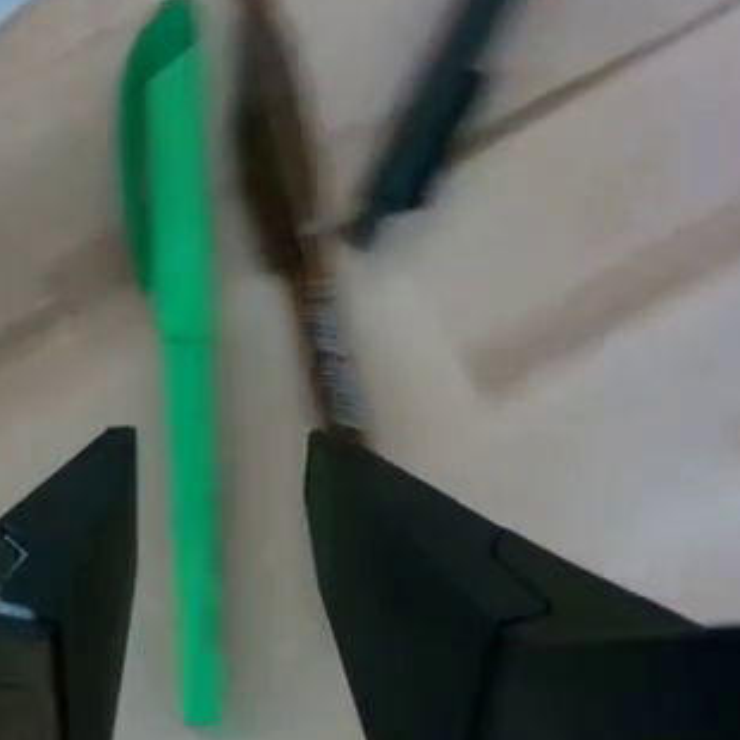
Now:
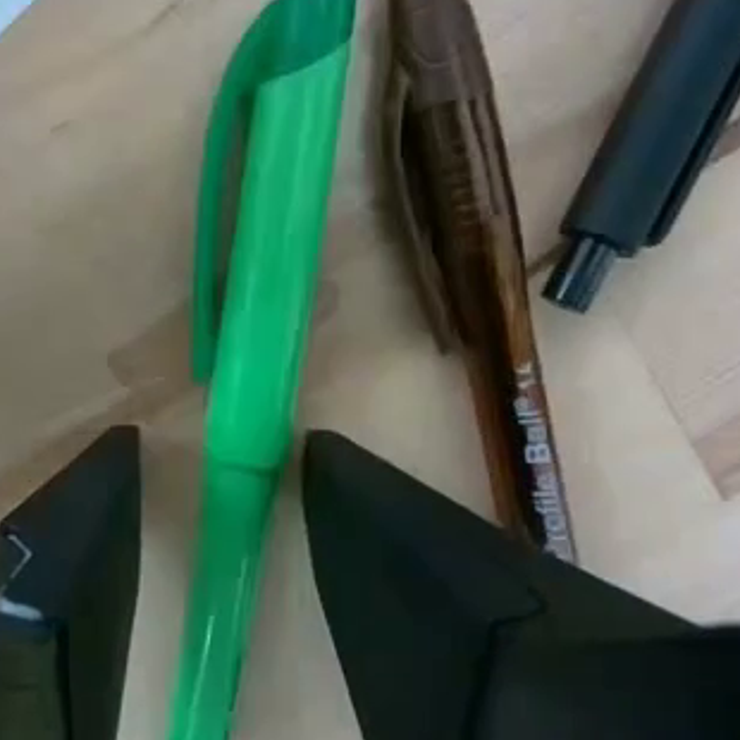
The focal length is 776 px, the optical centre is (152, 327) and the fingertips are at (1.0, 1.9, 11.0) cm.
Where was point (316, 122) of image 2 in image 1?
[184, 106]
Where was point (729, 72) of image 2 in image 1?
[460, 93]
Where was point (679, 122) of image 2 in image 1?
[429, 122]
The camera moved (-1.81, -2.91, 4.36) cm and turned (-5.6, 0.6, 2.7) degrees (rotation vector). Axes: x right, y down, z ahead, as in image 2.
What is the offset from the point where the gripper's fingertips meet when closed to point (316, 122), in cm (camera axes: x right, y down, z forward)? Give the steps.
Same point in image 1: (184, 106)
Lens distortion: small
Corrected for the turn = (184, 106) rotated by (5.6, -0.6, -2.7) degrees = (164, 20)
Disparity in x = 164 - 316 = -152 px
Pixels from centre = 164 - 152 = 12 px
Depth = (focal length × move right - pixels from centre × move ahead) / disparity = (776 × (-1.81) - 12 × 4.36) / (-152) = (-1404.56 - 52.32) / (-152) = -1456.88 / (-152) = 9.6 cm
Right of the camera = (x - centre x) × depth / focal length = (316 - 152) × 9.6 / 776 = 2.0 cm
Down from the camera = (y - centre y) × depth / focal length = (122 - 327) × 9.6 / 776 = -2.5 cm
Offset = (right, down, depth) - fingertips = (2.0, -2.5, 9.6) - (1.0, 1.9, 11.0) = (1.0, -4.4, -1.4) cm
Between the fingers? no
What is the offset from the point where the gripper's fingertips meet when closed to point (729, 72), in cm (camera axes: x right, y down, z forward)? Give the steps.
Same point in image 1: (460, 93)
Lens distortion: small
Corrected for the turn = (460, 93) rotated by (5.6, -0.6, -2.7) degrees = (448, -6)
Disparity in x = 448 - 729 = -281 px
Pixels from centre = 448 - 152 = 296 px
Depth = (focal length × move right - pixels from centre × move ahead) / disparity = (776 × (-1.81) - 296 × 4.36) / (-281) = (-1404.56 - 1290.56) / (-281) = -2695.12 / (-281) = 9.6 cm
Right of the camera = (x - centre x) × depth / focal length = (729 - 152) × 9.6 / 776 = 7.1 cm
Down from the camera = (y - centre y) × depth / focal length = (72 - 327) × 9.6 / 776 = -3.2 cm
Offset = (right, down, depth) - fingertips = (7.1, -3.2, 9.6) - (1.0, 1.9, 11.0) = (6.1, -5.1, -1.4) cm
Between the fingers? no
